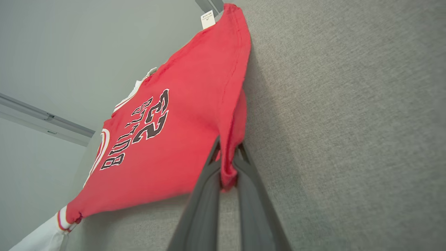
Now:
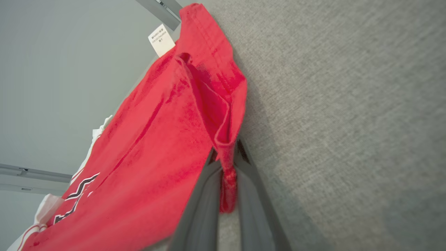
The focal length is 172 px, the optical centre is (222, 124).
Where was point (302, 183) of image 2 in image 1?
[280, 113]
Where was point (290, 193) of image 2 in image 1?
[273, 118]
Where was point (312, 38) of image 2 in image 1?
[304, 44]
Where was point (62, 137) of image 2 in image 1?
[90, 93]
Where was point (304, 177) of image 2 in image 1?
[282, 110]
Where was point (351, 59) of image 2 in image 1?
[319, 57]
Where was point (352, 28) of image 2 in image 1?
[324, 42]
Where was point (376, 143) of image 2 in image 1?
[316, 96]
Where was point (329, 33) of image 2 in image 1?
[313, 42]
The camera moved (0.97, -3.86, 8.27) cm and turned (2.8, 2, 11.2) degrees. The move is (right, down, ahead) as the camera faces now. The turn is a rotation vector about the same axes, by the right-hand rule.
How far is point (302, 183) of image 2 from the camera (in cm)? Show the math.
In image 1: (280, 113)
Lens distortion: small
With the camera's turn undone = (280, 113) rotated by (-2.8, -2, -11.2) degrees = (271, 111)
Shift in y = 111 - 183 = -72 px
Pixels from centre = 111 - 124 = -13 px
Depth = (focal length * move down - pixels from centre * move ahead) / shift = (172 * (-3.86) - (-13) * 8.27) / (-72) = (-663.92 - (-107.51)) / (-72) = -556.41 / (-72) = 7.7 cm
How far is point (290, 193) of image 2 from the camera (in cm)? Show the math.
In image 1: (273, 118)
Lens distortion: small
With the camera's turn undone = (273, 118) rotated by (-2.8, -2, -11.2) degrees = (265, 117)
Shift in y = 117 - 193 = -76 px
Pixels from centre = 117 - 124 = -7 px
Depth = (focal length * move down - pixels from centre * move ahead) / shift = (172 * (-3.86) - (-7) * 8.27) / (-76) = (-663.92 - (-57.89)) / (-76) = -606.03 / (-76) = 8.0 cm
